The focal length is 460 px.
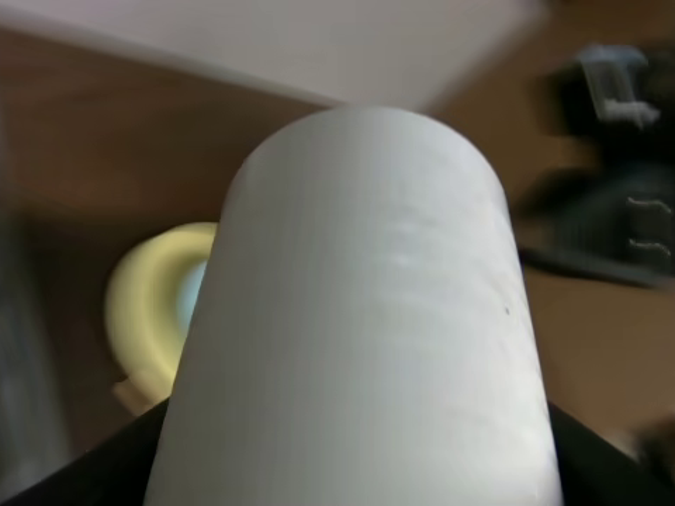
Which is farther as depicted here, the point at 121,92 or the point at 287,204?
the point at 121,92

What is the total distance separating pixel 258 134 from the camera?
618 millimetres

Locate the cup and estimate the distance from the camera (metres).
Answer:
[356, 309], 0.068 metres

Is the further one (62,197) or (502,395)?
(62,197)

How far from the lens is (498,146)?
0.981 meters

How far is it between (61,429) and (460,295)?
0.309 metres

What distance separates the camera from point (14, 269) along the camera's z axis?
32.2 cm

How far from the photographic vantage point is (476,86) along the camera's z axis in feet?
3.290

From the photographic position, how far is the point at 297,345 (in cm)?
6.6

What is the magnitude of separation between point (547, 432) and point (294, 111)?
704 mm

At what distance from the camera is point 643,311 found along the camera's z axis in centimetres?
82.8

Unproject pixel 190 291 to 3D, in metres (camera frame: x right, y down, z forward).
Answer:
(-0.127, 0.034, 0.404)

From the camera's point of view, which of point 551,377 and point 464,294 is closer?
point 464,294

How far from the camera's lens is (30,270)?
1.077 feet

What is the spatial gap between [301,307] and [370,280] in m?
0.011

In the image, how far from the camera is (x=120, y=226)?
0.396m

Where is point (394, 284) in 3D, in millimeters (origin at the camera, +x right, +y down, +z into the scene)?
(9, 5, 71)
